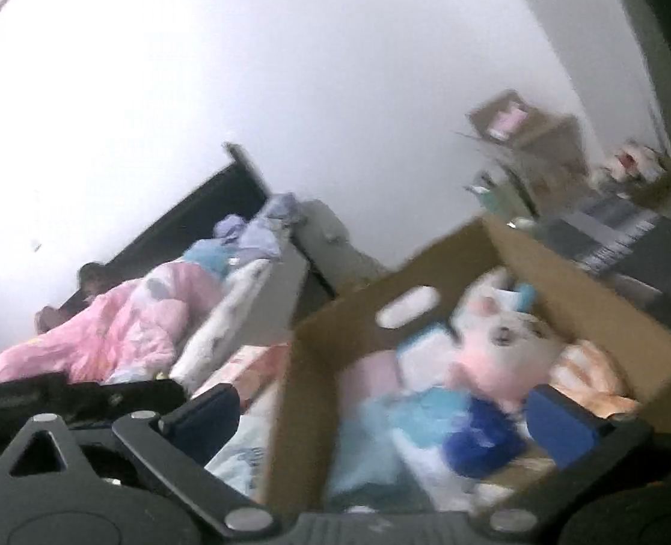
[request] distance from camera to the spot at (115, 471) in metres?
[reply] 0.08
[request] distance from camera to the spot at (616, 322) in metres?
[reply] 0.25
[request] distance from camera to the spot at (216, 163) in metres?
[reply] 2.12
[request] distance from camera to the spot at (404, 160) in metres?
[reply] 2.02
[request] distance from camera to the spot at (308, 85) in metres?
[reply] 1.96
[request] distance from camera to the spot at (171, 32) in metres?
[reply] 1.91
